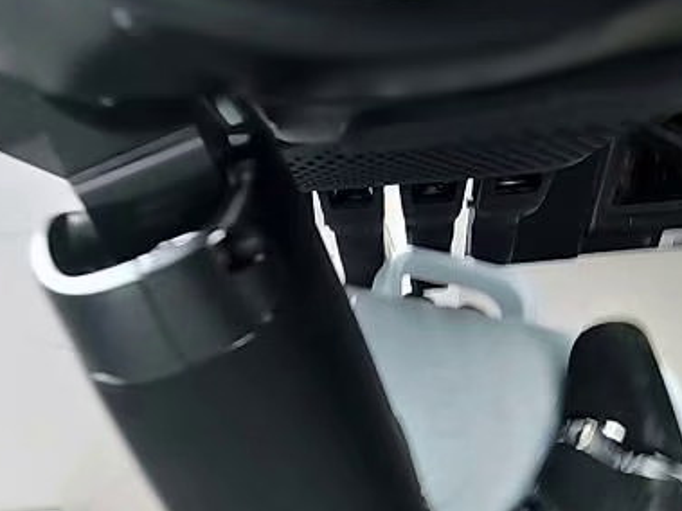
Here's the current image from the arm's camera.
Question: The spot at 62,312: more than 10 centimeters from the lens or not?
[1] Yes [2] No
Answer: 2

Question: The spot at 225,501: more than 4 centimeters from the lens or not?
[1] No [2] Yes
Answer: 2

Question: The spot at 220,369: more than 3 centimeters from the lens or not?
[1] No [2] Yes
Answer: 2

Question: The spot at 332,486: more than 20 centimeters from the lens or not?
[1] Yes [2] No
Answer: 2

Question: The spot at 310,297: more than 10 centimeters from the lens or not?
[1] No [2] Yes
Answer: 1

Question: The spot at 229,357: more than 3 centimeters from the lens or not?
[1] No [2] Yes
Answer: 2

